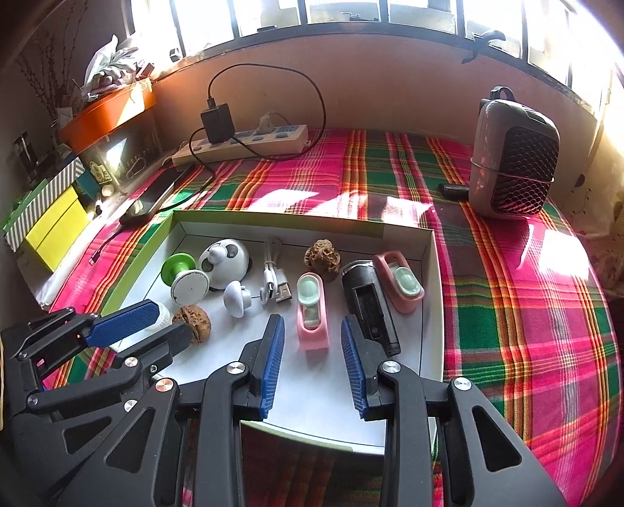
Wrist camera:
Question: Taking x to grow rightward, would the offset dx = x_centre - x_object for the smooth brown walnut @ <195, 318> be positive or negative?
Answer: positive

Question: To find the smooth brown walnut @ <195, 318> in the image after spotting the rough walnut @ <320, 253>, should I look right or left?
Answer: left

